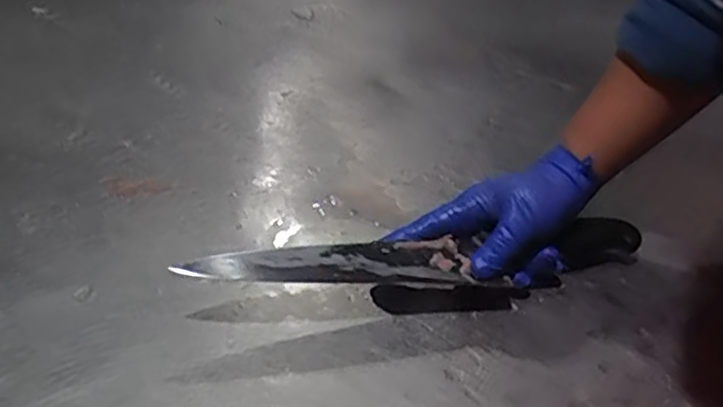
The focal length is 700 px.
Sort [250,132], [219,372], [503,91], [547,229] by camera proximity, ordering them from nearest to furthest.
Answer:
[219,372] → [547,229] → [250,132] → [503,91]

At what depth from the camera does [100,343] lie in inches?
19.25

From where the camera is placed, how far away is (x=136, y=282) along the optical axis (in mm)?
533

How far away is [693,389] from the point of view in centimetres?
47.4

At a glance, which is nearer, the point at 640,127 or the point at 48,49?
the point at 640,127

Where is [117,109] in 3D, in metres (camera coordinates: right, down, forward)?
(-0.249, -0.096, 0.713)

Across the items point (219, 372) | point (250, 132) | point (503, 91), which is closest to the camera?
point (219, 372)

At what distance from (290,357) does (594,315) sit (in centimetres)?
23.3

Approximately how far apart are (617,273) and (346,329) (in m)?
0.228

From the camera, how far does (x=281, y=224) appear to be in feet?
1.955

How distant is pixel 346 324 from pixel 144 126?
317mm

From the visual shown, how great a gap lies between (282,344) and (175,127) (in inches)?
11.92

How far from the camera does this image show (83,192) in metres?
0.612

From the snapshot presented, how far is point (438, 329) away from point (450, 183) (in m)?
0.177

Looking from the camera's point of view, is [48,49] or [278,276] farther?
[48,49]

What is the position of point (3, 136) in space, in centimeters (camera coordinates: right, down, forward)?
(-33.0, -6.2, 64.4)

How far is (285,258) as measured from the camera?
1.636 ft

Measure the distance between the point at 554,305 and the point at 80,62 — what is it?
0.631m

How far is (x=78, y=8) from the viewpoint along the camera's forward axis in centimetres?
89.4

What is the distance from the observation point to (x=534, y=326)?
20.52 inches

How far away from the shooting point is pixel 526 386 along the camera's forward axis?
48.2cm

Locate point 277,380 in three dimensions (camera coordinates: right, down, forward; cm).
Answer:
(-5.6, 11.8, 46.6)

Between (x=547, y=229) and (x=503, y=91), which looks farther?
(x=503, y=91)
